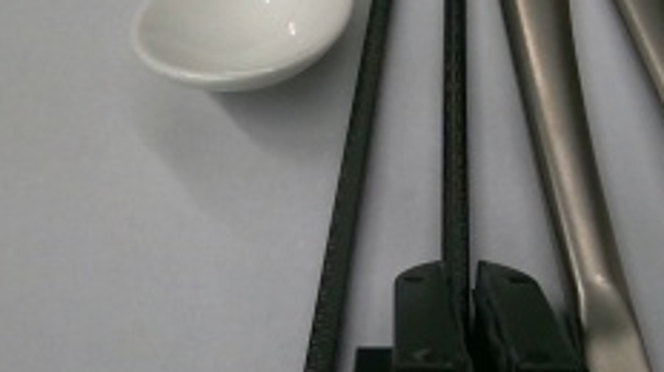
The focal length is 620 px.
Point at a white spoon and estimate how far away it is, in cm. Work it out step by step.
Pixel: (250, 1)
Endpoints: (141, 7), (350, 7)
Apparent size = 350 - 141 = 209 px
Actual size ≈ 4.2 cm
Depth = focal length × actual size / apparent size = 620 × 4.2 / 209 = 12.5 cm
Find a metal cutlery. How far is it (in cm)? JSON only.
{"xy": [565, 138], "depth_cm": 11.9}
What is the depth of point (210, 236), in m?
0.121
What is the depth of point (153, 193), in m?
0.125
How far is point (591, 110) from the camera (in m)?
0.125
